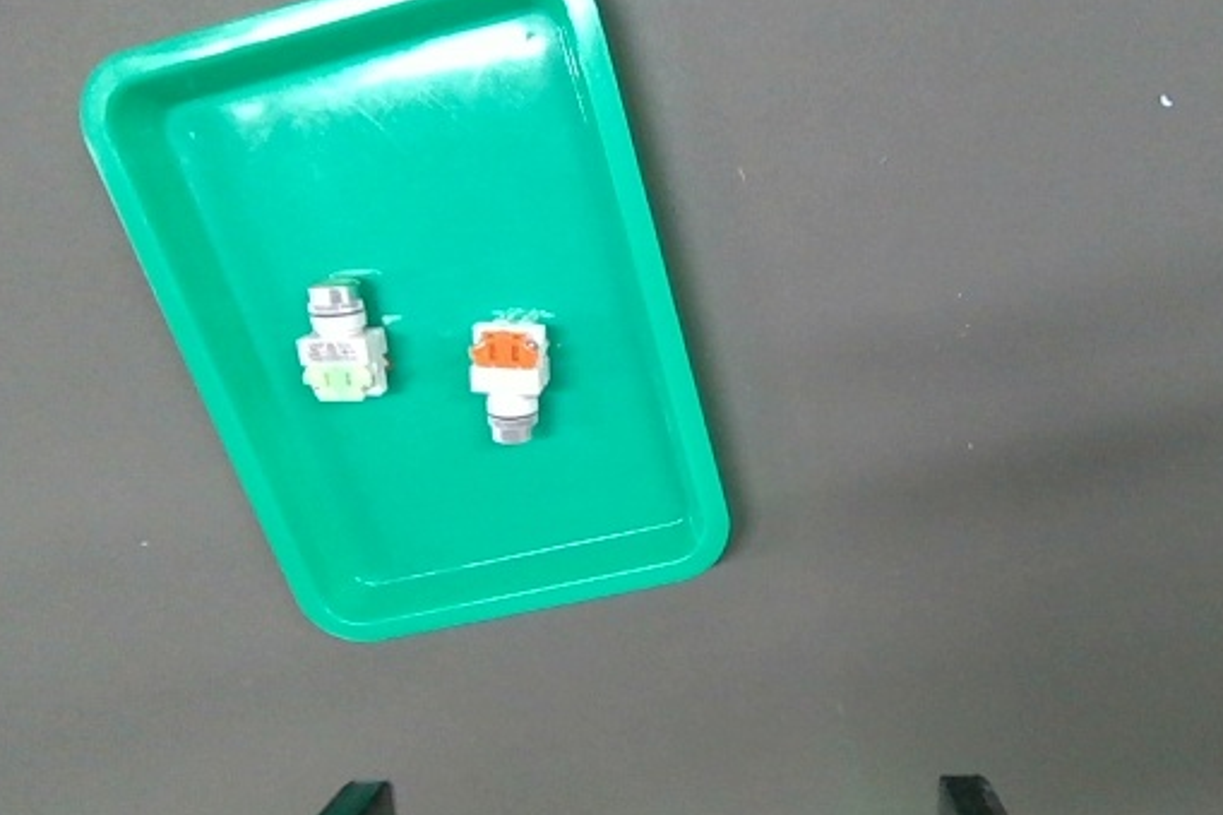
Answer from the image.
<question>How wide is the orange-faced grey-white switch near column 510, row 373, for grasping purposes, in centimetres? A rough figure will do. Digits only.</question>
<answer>4</answer>
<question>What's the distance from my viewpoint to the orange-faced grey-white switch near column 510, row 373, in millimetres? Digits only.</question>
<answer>495</answer>
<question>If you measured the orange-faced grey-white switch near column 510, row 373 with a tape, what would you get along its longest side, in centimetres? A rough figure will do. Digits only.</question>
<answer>7</answer>
